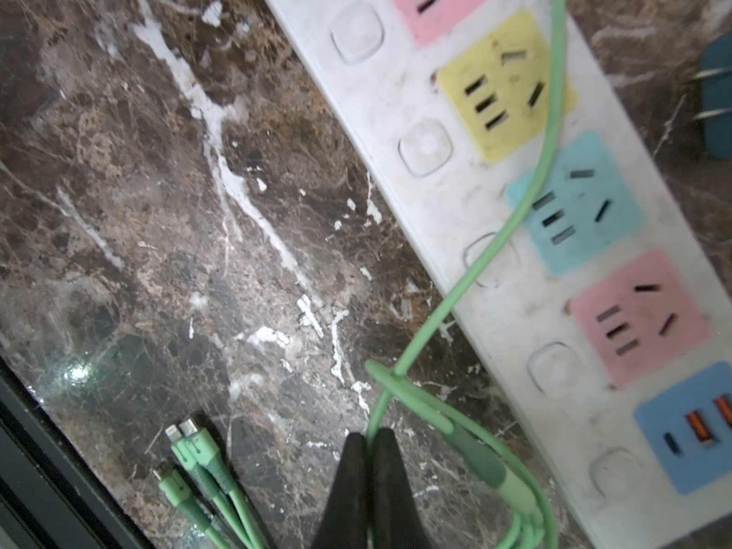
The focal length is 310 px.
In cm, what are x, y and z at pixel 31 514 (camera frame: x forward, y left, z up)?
(16.7, 17.9, -12.0)

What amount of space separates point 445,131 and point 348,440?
3.72 inches

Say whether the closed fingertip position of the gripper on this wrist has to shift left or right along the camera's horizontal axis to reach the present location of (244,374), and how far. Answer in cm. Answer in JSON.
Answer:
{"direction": "left", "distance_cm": 6.1}

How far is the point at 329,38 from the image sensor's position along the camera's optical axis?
0.337ft

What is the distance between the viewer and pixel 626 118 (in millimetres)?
97

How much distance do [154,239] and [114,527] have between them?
14.4 cm

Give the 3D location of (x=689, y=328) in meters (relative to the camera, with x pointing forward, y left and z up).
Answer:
(0.100, -0.108, -0.017)

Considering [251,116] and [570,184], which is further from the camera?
[251,116]

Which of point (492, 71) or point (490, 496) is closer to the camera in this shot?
point (492, 71)

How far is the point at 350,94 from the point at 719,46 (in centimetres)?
13.8

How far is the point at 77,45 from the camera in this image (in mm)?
142

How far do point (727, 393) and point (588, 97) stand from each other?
0.339ft

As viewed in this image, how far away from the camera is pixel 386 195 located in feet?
0.352

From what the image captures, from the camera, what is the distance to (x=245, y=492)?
15.5 cm

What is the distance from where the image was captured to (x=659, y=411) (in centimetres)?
10.3

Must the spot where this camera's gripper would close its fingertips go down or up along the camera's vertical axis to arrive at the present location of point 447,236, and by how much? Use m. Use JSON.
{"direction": "up", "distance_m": 0.062}

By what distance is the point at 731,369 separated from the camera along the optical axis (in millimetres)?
100

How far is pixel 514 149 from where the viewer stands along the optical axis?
0.330 ft

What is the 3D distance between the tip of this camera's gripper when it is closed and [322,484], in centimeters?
7.5

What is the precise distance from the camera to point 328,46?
103 mm

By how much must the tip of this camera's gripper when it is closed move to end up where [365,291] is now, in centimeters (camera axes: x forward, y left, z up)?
(4.4, 0.2, 4.3)

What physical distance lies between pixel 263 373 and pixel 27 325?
0.126 meters

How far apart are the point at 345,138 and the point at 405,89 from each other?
0.128 feet

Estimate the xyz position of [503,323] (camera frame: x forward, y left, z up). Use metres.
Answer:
(0.106, -0.048, -0.016)

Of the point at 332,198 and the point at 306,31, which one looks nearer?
the point at 306,31
